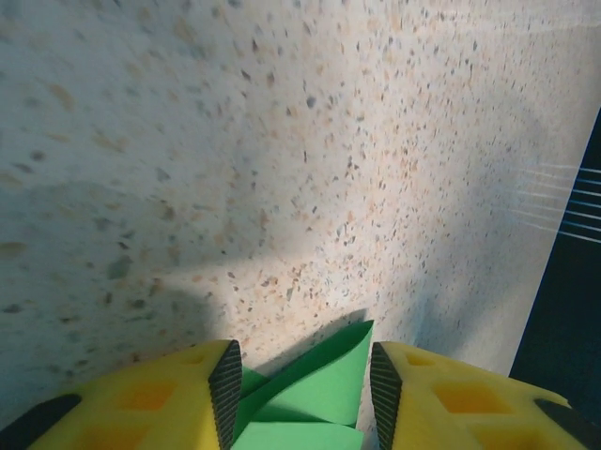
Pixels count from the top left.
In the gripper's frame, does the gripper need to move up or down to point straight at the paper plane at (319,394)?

Move the gripper down.

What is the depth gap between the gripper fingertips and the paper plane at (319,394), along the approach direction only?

0.021 m or so.

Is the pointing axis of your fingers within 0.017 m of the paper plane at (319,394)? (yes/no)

no

